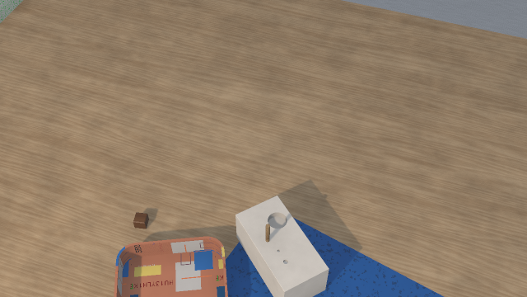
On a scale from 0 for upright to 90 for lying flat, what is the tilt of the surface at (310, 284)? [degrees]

0

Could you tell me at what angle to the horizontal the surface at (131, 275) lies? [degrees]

0

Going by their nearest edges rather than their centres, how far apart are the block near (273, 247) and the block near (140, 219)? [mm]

159

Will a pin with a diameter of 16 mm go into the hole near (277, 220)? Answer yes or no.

yes

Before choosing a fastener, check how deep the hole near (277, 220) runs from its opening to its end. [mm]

13

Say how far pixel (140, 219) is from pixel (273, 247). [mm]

249

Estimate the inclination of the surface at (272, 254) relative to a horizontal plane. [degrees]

0

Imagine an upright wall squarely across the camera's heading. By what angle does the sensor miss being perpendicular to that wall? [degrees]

40

